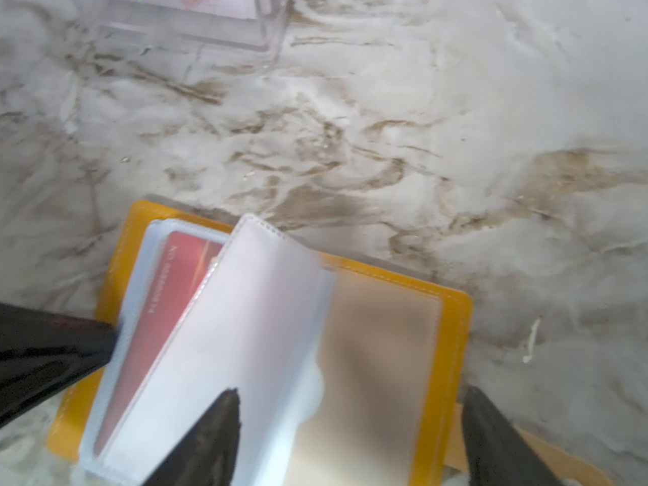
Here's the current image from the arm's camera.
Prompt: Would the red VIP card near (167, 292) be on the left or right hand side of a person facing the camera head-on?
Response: right

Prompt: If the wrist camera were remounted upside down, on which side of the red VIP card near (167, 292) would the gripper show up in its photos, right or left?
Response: left

